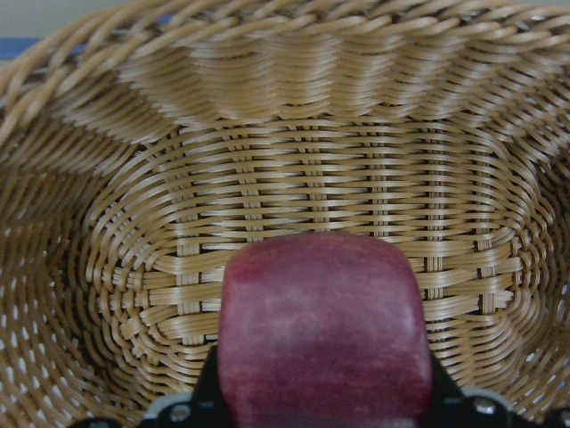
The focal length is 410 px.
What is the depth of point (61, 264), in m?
0.195
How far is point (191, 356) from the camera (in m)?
0.207
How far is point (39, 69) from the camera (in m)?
0.130
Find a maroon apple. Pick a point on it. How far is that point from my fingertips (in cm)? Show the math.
Where the fingertips would meet: pixel (317, 363), depth ≈ 16.0 cm
Maroon apple: pixel (323, 347), depth ≈ 13.3 cm
Forward = object depth - fingertip depth = 13.3 - 16.0 = -2.7 cm
Right of the fingertips ≈ 0.0 cm
Down from the fingertips ≈ -1.5 cm
Distance = √(forward² + right² + down²) = √((-2.7)² + 0.0² + (-1.5)²) = 3.1 cm
